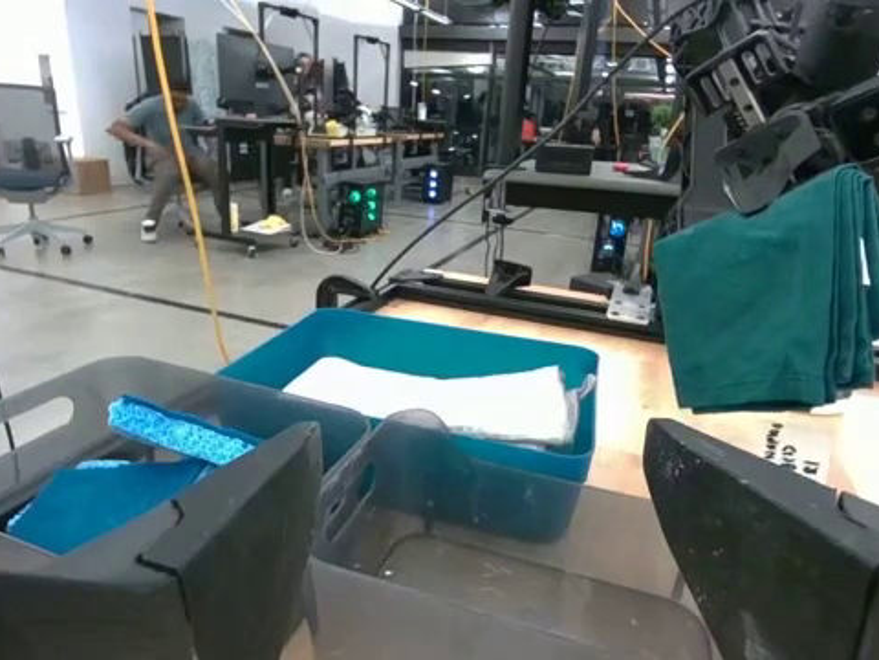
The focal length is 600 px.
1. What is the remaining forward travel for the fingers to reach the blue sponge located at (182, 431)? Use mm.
Something like 159 millimetres.
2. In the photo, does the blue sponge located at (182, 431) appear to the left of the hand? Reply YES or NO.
YES
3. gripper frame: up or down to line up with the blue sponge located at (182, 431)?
It's down.
